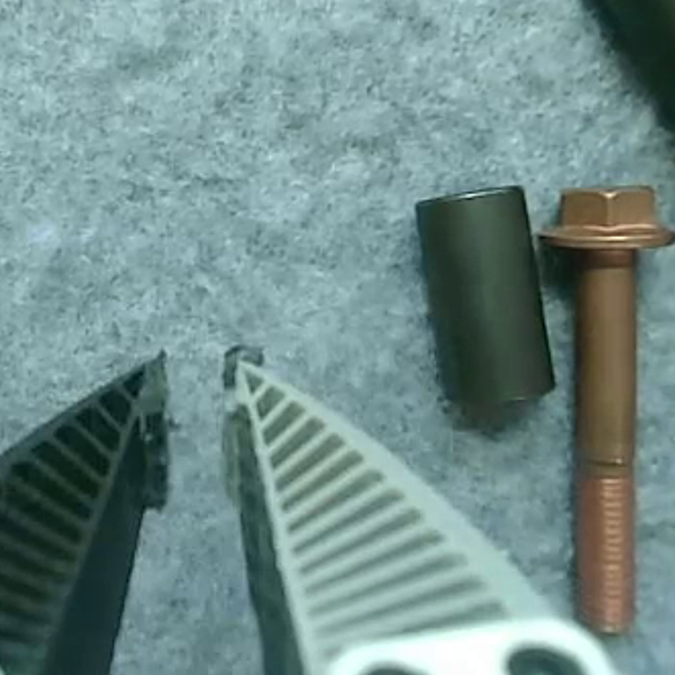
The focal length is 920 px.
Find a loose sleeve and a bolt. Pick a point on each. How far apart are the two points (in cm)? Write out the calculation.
Loose sleeve: pixel (486, 296), depth ≈ 14.6 cm
Bolt: pixel (602, 374), depth ≈ 15.0 cm
Offset in the image plane ≈ 2.4 cm
Depth offset = 15.0 - 14.6 = 0.4 cm
Straight-line distance = √(offset in the image plane² + depth offset²) = √(2.4² + 0.4²) = 2.4 cm
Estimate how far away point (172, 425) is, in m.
0.164
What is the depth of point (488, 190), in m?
0.147
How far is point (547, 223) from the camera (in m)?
0.159
